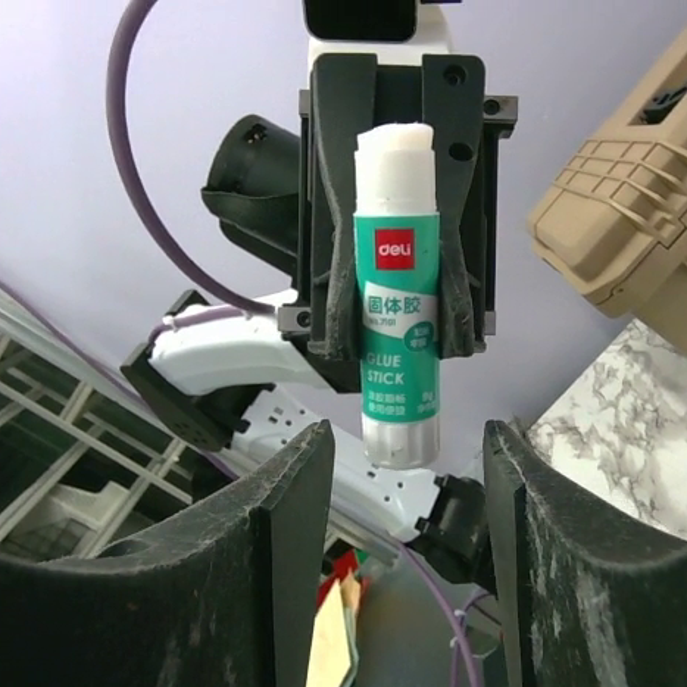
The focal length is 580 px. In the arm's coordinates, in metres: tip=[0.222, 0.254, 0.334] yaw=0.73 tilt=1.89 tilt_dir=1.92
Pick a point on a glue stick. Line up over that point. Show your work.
Glue stick: pixel (397, 212)
Spot straight below the gripper: right of the picture
Error right in the picture ~ 0.043 m (measured in the arm's xy plane; from this camera angle, the point appears left of the landing spot)
Error up in the picture ~ -0.009 m
Picture right, in the arm's axes = (cos(yaw), sin(yaw)) = (cos(0.73), sin(0.73)) = (0.745, 0.667)
Picture up, in the arm's axes = (-sin(yaw), cos(yaw)) = (-0.667, 0.745)
Move = error right * picture right + error up * picture up = 0.043 * (0.745, 0.667) + (-0.009) * (-0.667, 0.745) = (0.038, 0.022) m
New position = tip + move = (0.222, 0.254) + (0.038, 0.022) = (0.260, 0.276) m
Length of the move = sqrt(0.038**2 + 0.022**2) = 0.044 m
Lined up already (within 0.02 m)? 0.044 >= 0.02, so no
